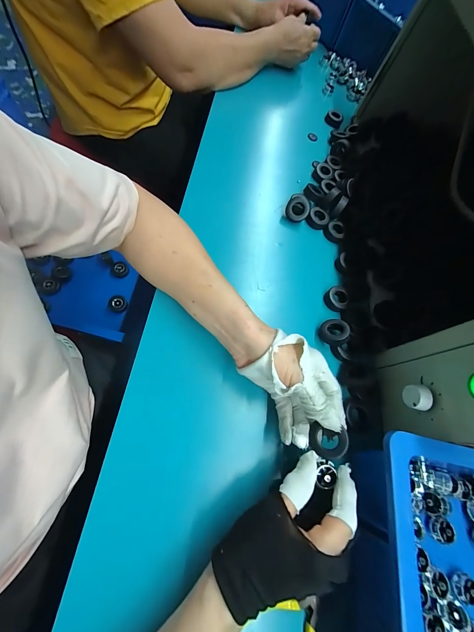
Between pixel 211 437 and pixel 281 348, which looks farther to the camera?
pixel 211 437

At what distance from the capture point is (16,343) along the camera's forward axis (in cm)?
22.6

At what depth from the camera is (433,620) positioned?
0.783 ft

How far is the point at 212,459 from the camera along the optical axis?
0.299 metres

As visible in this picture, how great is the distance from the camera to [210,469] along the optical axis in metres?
0.293

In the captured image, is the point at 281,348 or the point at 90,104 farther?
the point at 90,104

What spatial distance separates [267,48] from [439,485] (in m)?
0.786

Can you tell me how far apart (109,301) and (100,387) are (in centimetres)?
22.6

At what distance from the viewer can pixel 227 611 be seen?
185 millimetres

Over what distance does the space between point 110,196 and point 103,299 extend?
0.371 metres

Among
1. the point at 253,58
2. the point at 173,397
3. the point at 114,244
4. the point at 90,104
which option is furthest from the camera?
the point at 90,104

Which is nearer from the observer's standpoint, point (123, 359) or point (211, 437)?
point (211, 437)

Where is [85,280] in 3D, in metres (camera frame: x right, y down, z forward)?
(-0.349, -0.081, 0.582)

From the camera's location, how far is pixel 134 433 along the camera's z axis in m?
0.298

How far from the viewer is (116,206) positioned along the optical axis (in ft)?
0.853

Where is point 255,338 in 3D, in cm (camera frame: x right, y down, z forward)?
(1.8, 2.2, 25.0)

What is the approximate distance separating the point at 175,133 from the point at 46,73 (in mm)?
287

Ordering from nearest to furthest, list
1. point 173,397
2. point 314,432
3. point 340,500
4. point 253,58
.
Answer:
1. point 340,500
2. point 314,432
3. point 173,397
4. point 253,58

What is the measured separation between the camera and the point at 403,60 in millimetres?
468

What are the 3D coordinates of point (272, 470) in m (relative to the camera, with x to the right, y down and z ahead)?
(0.040, 0.176, 0.288)

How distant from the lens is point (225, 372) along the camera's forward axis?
13.19 inches

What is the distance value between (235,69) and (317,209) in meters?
0.327

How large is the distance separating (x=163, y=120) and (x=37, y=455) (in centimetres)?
78.3
